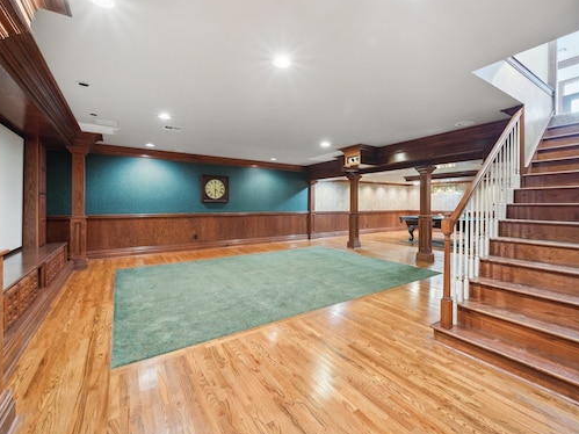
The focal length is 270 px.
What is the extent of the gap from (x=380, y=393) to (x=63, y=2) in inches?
121

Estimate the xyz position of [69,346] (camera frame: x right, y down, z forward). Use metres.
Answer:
(-1.78, 1.06, 2.44)

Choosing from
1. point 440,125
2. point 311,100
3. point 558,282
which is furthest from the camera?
point 440,125

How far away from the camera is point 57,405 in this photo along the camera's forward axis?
1743 mm

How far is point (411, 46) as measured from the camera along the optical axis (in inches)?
80.2

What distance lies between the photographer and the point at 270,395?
1.72 meters

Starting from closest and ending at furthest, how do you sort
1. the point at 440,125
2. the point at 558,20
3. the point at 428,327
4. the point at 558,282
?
the point at 558,20 < the point at 558,282 < the point at 428,327 < the point at 440,125

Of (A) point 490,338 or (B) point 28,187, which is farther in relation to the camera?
(B) point 28,187

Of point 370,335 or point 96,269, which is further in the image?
point 96,269

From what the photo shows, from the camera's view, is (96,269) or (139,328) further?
(96,269)

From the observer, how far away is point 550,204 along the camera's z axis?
2494 mm

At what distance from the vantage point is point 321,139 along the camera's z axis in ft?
17.2

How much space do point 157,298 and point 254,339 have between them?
172 cm

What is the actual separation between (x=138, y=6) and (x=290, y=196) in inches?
277

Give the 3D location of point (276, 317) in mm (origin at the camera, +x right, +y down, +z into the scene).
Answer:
(-108, 1055, 2898)

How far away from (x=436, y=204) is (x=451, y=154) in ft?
24.6

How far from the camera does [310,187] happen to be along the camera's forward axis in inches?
353

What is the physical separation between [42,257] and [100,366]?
2460 mm

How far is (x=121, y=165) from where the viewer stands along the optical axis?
21.1 feet

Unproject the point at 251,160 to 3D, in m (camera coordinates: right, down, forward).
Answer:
(-1.01, -1.60, 7.83)

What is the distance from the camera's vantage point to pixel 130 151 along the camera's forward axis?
6.41m

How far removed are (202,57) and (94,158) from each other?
508 centimetres

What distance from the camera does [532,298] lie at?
1968mm
